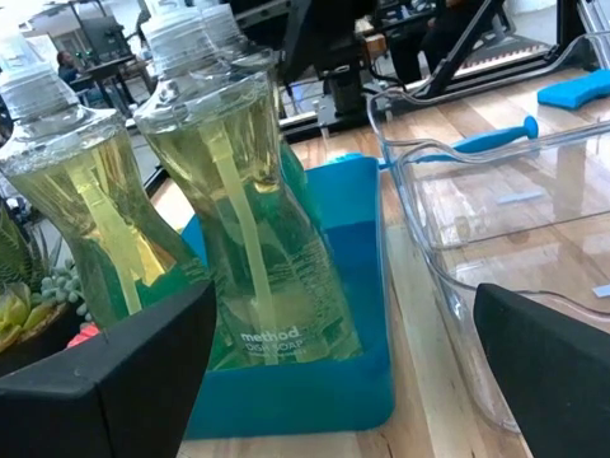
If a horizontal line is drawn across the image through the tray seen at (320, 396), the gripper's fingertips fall above it.
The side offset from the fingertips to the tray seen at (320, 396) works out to 0.008 m left.
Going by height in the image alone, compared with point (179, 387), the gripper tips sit higher.
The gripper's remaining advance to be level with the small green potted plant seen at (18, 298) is 0.200 m.
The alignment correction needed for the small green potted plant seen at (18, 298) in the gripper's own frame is 0.257 m left and 0.110 m down.
